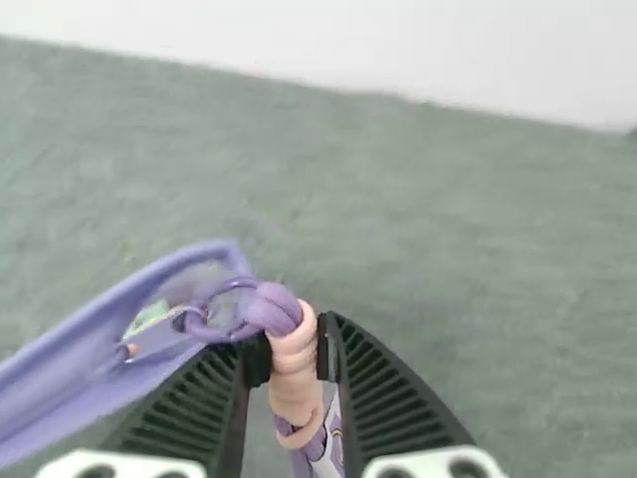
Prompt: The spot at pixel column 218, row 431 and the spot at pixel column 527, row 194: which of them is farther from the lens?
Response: spot at pixel column 527, row 194

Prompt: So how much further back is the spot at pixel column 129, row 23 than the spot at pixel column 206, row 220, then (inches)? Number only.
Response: 2.2

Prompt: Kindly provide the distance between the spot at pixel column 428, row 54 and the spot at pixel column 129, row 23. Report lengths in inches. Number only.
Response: 10.6

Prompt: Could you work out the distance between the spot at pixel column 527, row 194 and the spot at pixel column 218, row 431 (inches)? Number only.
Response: 14.9

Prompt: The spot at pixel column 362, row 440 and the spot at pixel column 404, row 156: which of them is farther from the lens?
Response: spot at pixel column 404, row 156

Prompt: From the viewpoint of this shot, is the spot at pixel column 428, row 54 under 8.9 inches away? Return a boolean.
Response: false

